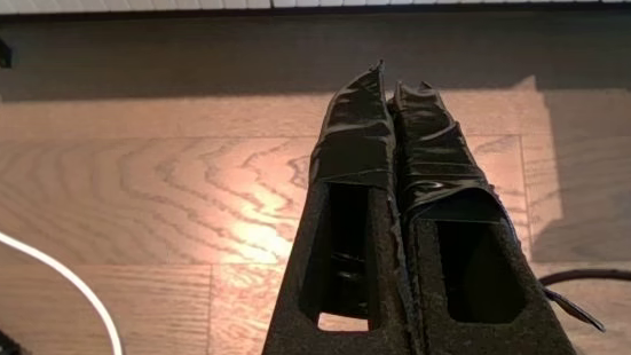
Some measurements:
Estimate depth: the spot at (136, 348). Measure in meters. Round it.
About 0.74 m from the camera.
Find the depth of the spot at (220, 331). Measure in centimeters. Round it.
74 cm or so.
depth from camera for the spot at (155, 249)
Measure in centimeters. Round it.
76 cm, roughly.
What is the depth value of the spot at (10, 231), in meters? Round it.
That's 0.78 m.
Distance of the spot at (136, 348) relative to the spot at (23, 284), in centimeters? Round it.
That's roughly 14 cm.
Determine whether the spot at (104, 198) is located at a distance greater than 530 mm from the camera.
Yes.
